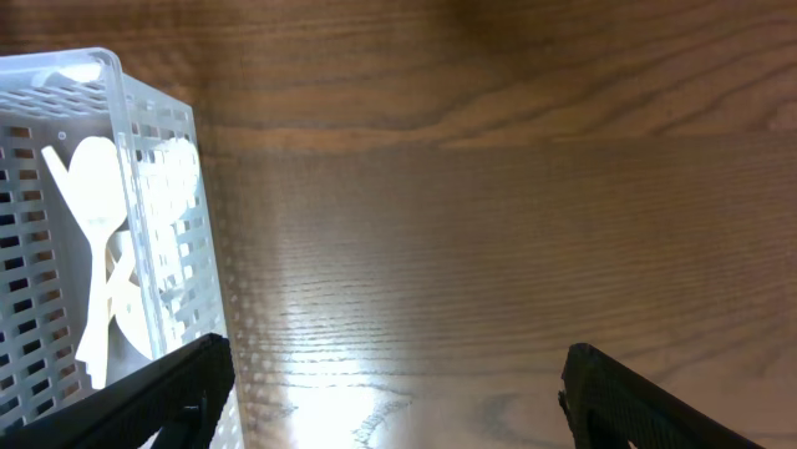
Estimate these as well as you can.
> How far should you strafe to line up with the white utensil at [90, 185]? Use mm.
It comes to 195 millimetres to the left.
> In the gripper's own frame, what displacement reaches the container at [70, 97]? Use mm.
The gripper should go 178 millimetres to the left, 43 millimetres up and 153 millimetres forward.
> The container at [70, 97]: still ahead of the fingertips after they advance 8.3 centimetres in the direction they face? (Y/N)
Y
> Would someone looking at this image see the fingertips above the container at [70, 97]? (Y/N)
N.
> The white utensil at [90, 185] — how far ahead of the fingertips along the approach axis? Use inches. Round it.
About 7 inches.
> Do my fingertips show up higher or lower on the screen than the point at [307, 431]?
The fingertips are higher in the shot.
